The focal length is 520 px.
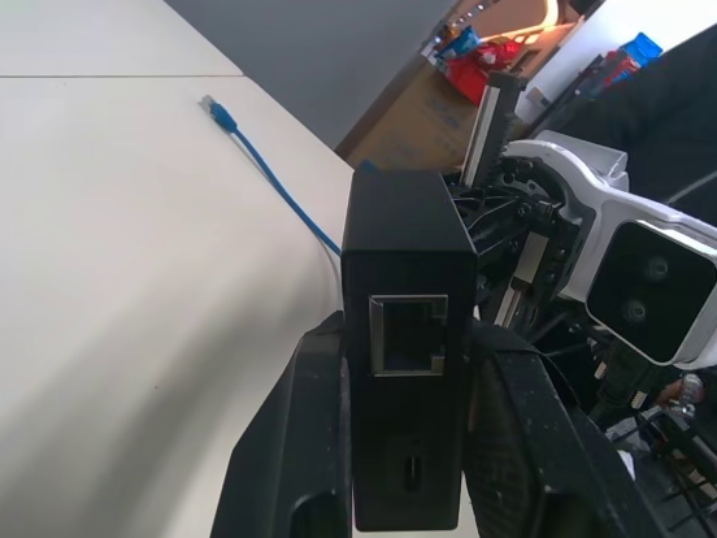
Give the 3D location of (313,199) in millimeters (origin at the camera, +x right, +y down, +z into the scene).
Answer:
(-41, -63, 471)

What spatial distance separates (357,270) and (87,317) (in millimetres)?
165

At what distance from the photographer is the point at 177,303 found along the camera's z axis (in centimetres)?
24.5

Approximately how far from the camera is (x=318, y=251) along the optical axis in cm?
40.0

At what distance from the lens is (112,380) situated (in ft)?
0.620

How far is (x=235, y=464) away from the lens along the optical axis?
6.4 centimetres

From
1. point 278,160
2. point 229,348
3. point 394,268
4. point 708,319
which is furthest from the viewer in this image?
point 278,160

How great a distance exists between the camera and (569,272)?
0.184 metres

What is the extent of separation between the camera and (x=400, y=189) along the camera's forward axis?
0.106m

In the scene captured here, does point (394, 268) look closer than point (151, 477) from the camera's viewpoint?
Yes

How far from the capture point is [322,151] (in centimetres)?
61.0

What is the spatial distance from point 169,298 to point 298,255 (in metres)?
0.139

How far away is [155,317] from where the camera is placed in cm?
22.8

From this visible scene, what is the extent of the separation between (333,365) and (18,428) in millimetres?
129

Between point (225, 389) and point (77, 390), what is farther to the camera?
point (225, 389)

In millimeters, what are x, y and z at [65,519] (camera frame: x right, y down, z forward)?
(-85, 72, 144)

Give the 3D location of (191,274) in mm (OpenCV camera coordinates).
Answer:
(-88, 3, 270)

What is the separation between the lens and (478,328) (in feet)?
0.285

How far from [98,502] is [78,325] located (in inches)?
2.81

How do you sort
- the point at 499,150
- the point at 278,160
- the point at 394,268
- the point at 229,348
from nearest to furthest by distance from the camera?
the point at 394,268
the point at 499,150
the point at 229,348
the point at 278,160

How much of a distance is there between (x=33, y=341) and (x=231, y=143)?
11.27 inches

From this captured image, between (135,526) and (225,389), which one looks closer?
(135,526)
